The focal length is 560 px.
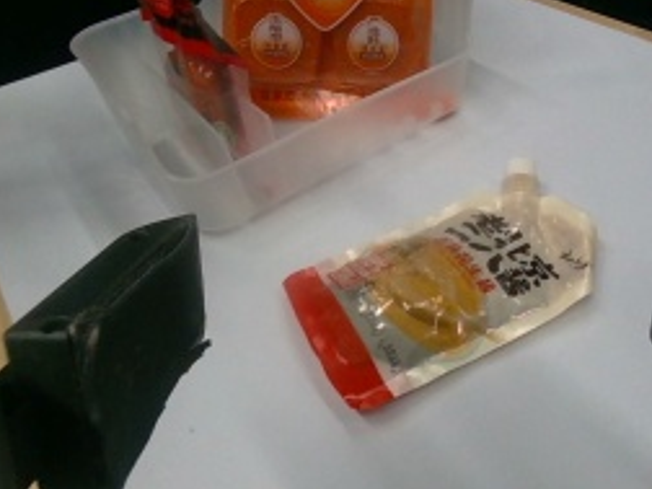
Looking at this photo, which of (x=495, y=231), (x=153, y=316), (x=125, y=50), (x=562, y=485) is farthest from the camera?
(x=125, y=50)

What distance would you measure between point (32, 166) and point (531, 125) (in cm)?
36.0

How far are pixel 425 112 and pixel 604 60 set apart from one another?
0.555 ft

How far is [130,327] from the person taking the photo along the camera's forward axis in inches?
2.88

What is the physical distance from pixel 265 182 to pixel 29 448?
26.8 centimetres

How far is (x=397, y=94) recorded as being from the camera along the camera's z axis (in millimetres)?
347

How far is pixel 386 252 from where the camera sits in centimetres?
29.7

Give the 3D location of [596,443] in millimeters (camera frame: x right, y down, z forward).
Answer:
(112, 82, 226)

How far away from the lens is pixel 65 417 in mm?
67

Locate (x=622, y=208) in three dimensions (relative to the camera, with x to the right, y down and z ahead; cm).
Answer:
(17.3, -2.1, 31.4)

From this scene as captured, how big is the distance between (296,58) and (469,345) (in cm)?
24.0

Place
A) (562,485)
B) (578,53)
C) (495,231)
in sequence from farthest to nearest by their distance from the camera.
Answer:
(578,53), (495,231), (562,485)

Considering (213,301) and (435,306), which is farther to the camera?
(213,301)

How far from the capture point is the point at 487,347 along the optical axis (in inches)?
10.14

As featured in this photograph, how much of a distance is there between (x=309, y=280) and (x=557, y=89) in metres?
0.25

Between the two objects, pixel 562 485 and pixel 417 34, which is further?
pixel 417 34

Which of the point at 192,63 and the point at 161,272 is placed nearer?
the point at 161,272

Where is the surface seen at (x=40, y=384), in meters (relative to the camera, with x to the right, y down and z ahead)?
(-0.032, 0.016, 0.066)

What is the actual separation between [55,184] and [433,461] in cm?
31.7

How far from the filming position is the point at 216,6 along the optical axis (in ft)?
1.29

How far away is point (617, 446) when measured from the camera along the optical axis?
224 mm

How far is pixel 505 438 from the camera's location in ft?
0.77

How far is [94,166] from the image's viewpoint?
1.355 feet
